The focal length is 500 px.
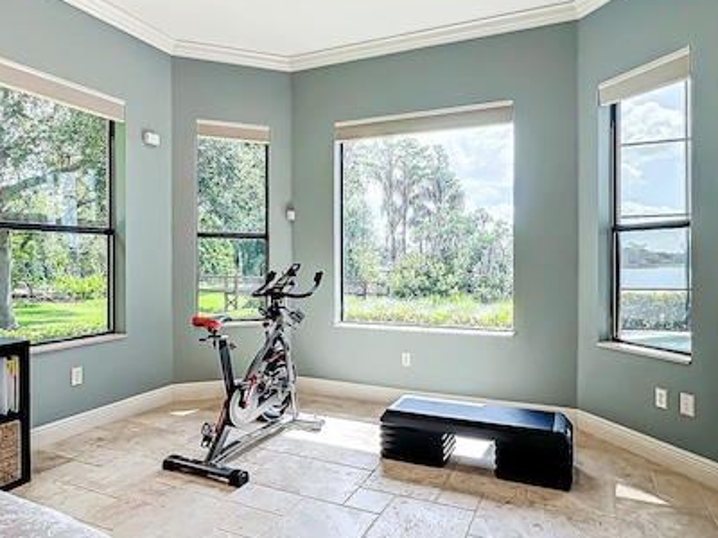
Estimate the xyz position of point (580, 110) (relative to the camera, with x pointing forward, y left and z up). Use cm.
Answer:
(344, -155, 111)

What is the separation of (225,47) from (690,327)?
13.0ft

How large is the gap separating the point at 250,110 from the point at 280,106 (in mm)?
276

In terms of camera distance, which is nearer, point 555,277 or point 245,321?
point 555,277

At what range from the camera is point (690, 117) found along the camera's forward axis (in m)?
2.76

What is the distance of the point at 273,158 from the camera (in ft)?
14.6

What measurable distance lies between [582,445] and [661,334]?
2.82 feet

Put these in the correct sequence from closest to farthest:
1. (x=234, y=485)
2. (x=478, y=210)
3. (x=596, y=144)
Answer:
(x=234, y=485) → (x=596, y=144) → (x=478, y=210)

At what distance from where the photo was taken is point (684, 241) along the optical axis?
2895 millimetres

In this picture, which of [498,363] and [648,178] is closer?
[648,178]

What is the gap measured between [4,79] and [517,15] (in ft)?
11.1

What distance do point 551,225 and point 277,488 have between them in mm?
2516

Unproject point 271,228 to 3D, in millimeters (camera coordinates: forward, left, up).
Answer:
(4436, 762, 362)

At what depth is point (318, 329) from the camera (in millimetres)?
4428

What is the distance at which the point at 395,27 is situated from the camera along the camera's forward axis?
12.5ft

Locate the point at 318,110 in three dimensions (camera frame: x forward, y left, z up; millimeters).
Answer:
(4393, 349, 1401)

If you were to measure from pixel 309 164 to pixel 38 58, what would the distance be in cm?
206

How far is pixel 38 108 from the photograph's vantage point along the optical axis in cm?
334

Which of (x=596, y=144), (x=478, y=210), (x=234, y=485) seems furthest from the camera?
(x=478, y=210)

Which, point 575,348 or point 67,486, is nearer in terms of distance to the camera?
point 67,486

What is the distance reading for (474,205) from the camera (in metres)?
3.94

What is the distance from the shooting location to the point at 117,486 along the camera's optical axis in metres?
2.73

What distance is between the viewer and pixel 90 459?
3075mm
